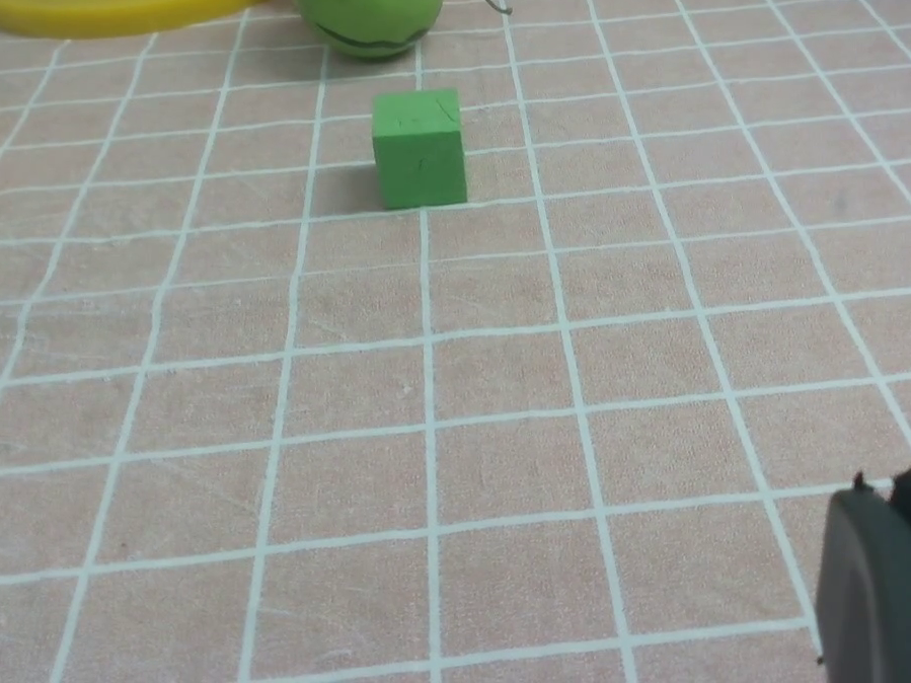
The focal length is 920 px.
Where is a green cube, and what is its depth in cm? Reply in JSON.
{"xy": [419, 148], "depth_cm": 36.0}
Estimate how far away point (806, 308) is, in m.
0.319
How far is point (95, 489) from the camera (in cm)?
27.8
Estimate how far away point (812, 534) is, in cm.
25.4
